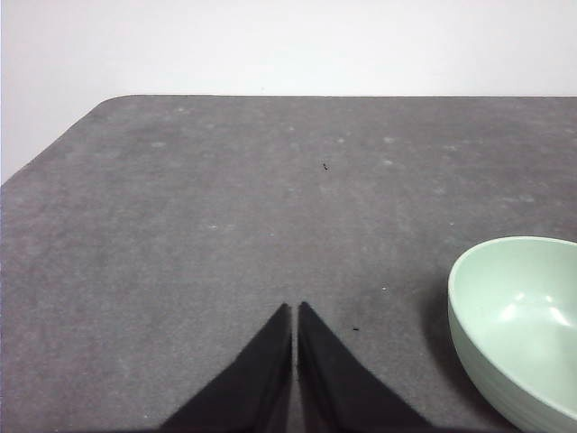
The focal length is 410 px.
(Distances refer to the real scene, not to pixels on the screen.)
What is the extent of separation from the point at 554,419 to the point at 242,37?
2.127ft

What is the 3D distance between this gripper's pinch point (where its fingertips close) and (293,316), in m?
0.166

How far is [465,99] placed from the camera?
27.95 inches

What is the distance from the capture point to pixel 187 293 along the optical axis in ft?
0.991

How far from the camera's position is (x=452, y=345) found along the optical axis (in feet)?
0.869

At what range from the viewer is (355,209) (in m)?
0.403

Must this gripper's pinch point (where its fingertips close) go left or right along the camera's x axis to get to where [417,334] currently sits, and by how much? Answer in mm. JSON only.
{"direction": "right", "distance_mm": 80}

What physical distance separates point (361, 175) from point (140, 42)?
446 millimetres

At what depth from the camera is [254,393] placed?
7.6 cm

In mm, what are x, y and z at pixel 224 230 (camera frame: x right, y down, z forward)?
(-64, 12, 372)

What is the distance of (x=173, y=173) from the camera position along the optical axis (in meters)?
0.467

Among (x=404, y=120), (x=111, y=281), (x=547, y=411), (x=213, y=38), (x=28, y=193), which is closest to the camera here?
(x=547, y=411)

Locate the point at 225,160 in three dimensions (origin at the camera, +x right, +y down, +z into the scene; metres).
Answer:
(-0.085, -0.069, 0.499)

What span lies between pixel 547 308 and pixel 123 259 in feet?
1.029

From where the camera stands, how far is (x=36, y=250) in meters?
0.344

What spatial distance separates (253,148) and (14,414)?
14.90 inches

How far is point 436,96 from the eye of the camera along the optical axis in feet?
2.381

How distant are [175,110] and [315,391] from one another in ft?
2.073

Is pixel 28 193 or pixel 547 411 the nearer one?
pixel 547 411

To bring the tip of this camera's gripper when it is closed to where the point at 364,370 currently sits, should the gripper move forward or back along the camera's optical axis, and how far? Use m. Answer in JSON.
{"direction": "back", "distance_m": 0.039}

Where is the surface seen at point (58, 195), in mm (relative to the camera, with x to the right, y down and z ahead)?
(-243, -22, 422)

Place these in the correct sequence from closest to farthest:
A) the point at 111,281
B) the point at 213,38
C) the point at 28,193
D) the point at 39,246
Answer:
the point at 111,281 → the point at 39,246 → the point at 28,193 → the point at 213,38

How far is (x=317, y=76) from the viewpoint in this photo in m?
0.701

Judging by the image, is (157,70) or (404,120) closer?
(404,120)

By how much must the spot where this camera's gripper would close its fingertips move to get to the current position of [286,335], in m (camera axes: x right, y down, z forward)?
(-0.003, -0.001, -0.022)

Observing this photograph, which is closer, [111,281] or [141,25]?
[111,281]

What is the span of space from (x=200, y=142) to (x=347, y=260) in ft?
0.977
